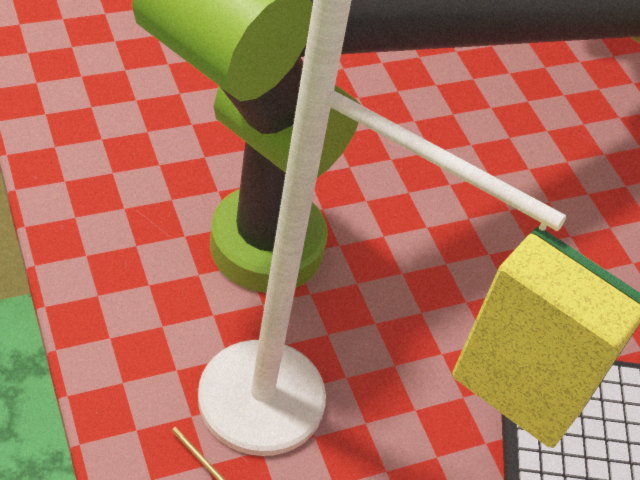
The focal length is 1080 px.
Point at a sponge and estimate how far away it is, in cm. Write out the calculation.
Pixel: (547, 335)
Endpoints: (486, 298), (604, 376)
Size in pixels = √((604 − 486)² + (376 − 298)²) = 141 px
True size ≈ 7.3 cm
Distance from the camera = focal length × true size / size in pixels = 1080 × 7.3 / 141 = 55.9 cm
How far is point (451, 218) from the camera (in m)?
1.045
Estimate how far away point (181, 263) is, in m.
0.968
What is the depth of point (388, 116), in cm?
112.2
